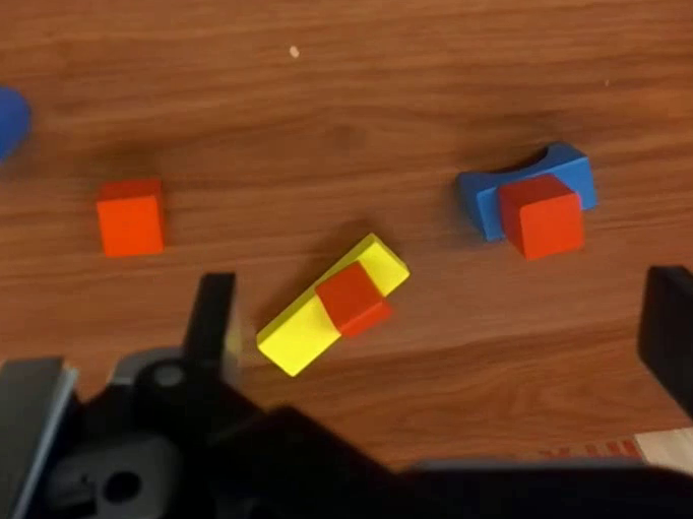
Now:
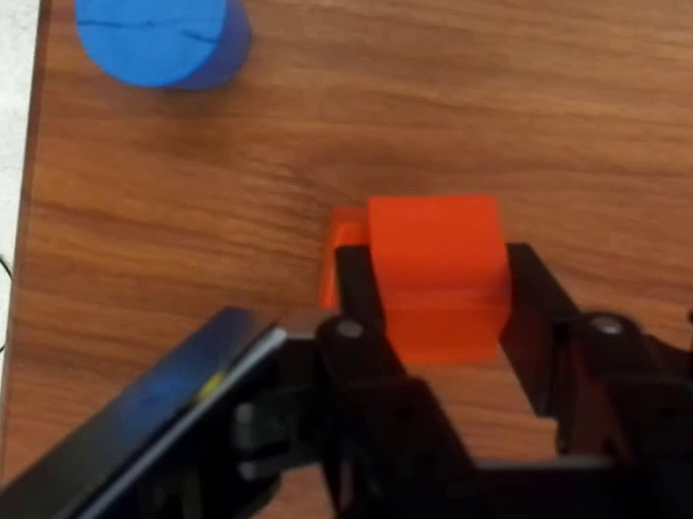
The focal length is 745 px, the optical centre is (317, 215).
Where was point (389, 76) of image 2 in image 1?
[110, 111]
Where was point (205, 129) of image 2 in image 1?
[23, 160]
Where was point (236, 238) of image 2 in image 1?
[59, 210]
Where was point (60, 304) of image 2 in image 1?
out of view
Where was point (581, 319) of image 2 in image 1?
on the gripper
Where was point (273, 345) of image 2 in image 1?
on the gripper
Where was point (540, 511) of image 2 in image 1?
on the gripper
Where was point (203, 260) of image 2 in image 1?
[46, 226]
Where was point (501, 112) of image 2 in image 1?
[175, 115]
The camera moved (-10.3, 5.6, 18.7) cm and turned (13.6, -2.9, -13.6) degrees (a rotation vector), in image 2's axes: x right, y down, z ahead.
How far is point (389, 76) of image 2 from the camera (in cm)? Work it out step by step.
Same point in image 1: (110, 111)
Lens distortion: small
Without the rotation = (110, 111) rotated by (-13.6, 2.9, 13.6) degrees = (161, 247)
Parallax in x = 161 − 389 = -228 px
Pixels from centre = 161 − 317 = -156 px
Depth = (focal length × move right − pixels from centre × move ahead) / parallax = (745 × (-10.3) − (-156) × 18.7) / (-228) = (-7673.5 − (-2917.2)) / (-228) = -4756.3 / (-228) = 20.9 cm
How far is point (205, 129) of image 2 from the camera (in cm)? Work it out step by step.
Same point in image 1: (23, 160)
Lens distortion: small
Without the rotation = (23, 160) rotated by (-13.6, 2.9, 13.6) degrees = (65, 273)
Parallax in y = 273 − 129 = 144 px
Pixels from centre = 273 − 215 = 58 px
Depth = (focal length × move down − pixels from centre × move ahead) / parallax = (745 × 5.6 − 58 × 18.7) / 144 = (4172 − 1084.6) / 144 = 3087.4 / 144 = 21.4 cm
